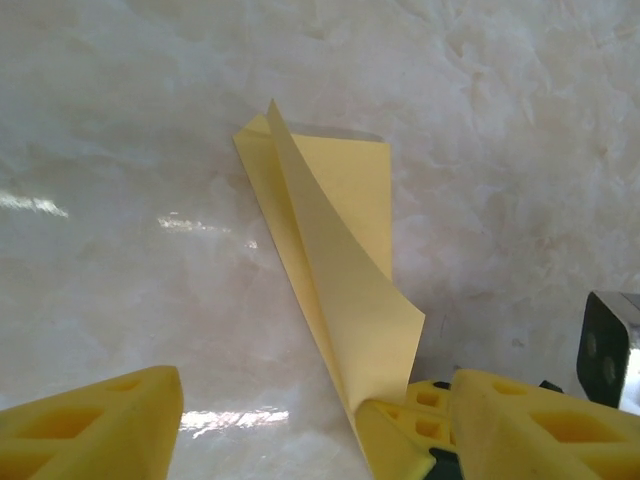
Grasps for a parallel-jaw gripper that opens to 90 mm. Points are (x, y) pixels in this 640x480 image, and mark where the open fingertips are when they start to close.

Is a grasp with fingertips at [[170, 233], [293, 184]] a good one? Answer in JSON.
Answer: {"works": false, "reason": "off_balance"}

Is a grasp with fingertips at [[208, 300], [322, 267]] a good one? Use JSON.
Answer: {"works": false, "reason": "finger_hits_object"}

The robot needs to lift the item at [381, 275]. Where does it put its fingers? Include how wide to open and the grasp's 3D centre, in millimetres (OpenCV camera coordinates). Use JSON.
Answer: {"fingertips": [[251, 257], [409, 297]], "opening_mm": 84, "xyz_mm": [12, 16, 176]}

